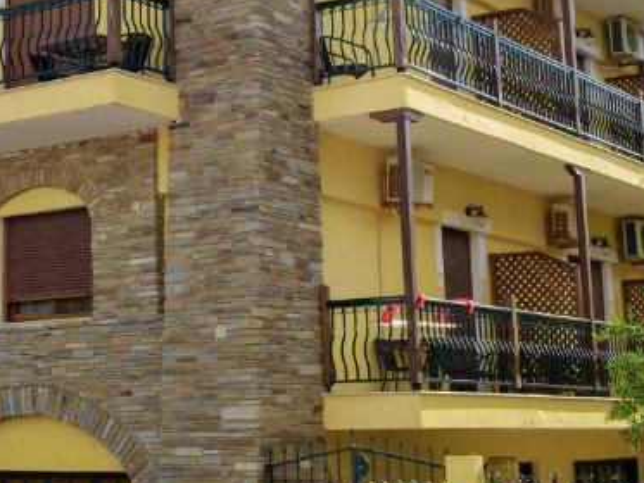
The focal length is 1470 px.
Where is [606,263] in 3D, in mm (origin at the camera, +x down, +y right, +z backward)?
(268, 3895, -21107)

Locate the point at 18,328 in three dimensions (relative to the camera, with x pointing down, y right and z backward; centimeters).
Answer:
(89, -305, -1473)

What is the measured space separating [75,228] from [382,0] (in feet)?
12.6

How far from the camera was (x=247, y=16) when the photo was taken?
44.9ft

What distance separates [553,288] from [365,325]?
15.1 ft

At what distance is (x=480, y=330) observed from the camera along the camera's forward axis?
48.0 ft

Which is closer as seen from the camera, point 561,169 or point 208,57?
point 208,57

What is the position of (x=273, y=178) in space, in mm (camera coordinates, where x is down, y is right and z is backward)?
(-579, -444, -13613)

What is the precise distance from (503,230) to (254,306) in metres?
6.07

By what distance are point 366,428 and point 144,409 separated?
2061 millimetres

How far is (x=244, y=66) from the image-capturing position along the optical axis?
1365 centimetres

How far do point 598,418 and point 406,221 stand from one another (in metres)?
3.78

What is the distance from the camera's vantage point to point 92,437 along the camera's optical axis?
14.2 m

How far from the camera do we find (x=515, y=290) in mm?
18096

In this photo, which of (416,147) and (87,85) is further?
(416,147)

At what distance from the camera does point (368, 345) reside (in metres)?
14.1

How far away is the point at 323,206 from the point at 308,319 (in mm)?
1385

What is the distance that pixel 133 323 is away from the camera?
13983 millimetres

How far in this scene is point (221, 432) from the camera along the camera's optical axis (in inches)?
517

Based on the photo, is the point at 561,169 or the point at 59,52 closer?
the point at 59,52

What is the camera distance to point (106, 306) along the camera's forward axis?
46.6 ft
